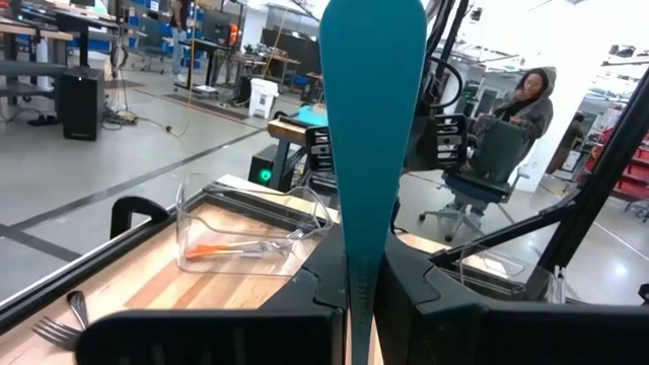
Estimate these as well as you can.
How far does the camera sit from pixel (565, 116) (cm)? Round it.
around 457 cm

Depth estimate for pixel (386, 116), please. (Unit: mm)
around 72 mm

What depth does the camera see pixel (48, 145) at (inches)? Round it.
around 111 in

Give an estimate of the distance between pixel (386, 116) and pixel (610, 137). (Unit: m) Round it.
around 0.69 m

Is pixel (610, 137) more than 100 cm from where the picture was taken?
no

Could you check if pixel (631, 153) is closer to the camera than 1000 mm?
yes

